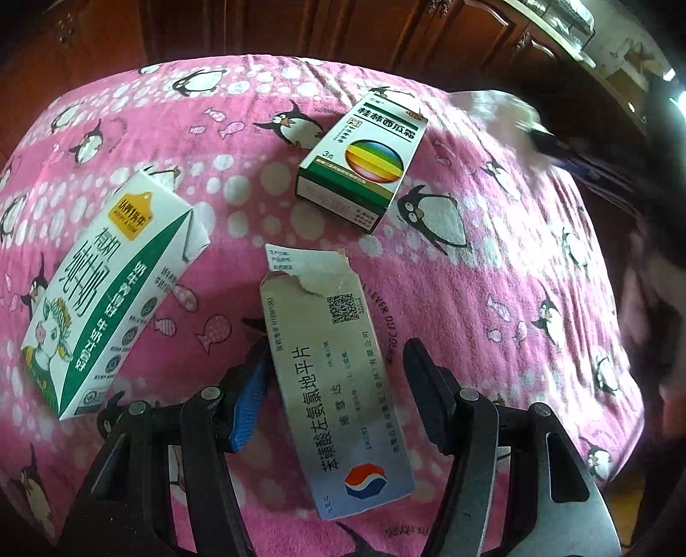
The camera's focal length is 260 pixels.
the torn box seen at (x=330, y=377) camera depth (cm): 10.2
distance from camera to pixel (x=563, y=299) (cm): 17.4
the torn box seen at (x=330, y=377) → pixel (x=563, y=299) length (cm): 21.7
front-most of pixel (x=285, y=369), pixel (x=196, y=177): pixel (x=285, y=369)
